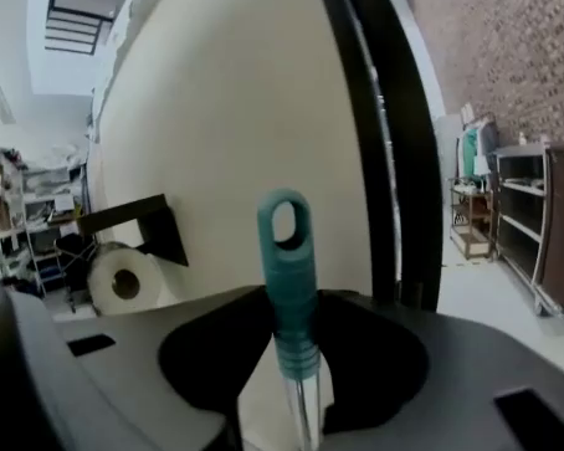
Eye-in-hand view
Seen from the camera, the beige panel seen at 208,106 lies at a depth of 14.0 centimeters.
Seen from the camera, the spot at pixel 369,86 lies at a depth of 7.3 centimeters.
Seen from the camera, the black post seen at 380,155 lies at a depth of 8.0 centimeters.
